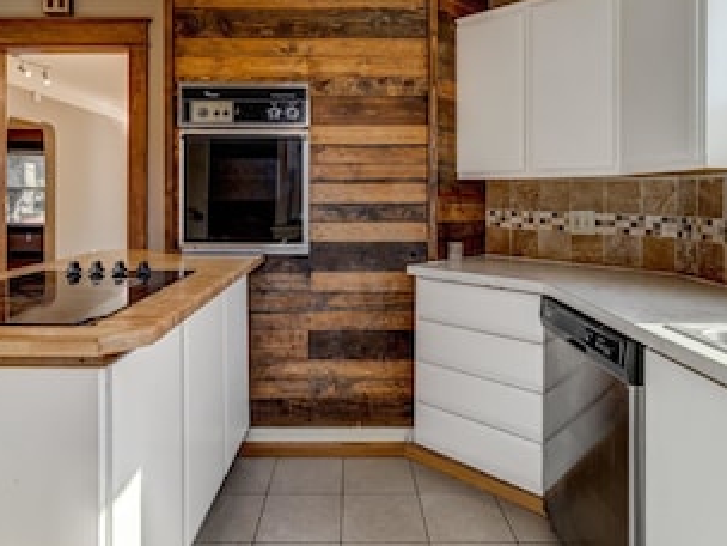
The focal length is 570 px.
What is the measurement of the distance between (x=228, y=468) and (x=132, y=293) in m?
1.05

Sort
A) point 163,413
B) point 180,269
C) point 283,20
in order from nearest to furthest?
point 163,413 < point 180,269 < point 283,20

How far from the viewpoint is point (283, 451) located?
2847mm

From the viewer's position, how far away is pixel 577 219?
2749 millimetres

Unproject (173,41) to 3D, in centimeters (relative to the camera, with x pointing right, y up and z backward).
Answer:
(-92, 112, -252)

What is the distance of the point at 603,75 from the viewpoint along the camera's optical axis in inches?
90.2

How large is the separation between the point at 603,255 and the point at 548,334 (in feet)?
2.47

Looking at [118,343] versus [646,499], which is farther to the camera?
[646,499]

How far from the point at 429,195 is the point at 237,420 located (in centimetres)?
134

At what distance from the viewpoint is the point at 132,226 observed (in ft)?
10.7

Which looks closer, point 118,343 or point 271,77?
point 118,343

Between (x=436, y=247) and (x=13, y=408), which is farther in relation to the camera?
(x=436, y=247)

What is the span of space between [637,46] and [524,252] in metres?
1.15

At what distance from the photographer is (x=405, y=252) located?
9.10ft

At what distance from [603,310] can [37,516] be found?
1.50 m

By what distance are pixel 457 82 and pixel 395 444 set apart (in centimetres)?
177

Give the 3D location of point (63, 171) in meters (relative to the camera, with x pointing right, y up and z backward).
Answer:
(-3.77, 1.31, -6.71)

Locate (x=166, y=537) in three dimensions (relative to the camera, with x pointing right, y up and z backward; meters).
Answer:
(-0.53, -0.67, -1.59)

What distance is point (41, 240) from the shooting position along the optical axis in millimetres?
7022

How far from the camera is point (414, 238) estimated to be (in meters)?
2.77

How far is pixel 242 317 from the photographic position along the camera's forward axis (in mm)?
2604

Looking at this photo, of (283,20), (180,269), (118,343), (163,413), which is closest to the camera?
(118,343)

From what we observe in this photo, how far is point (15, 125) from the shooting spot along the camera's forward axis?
20.4 feet
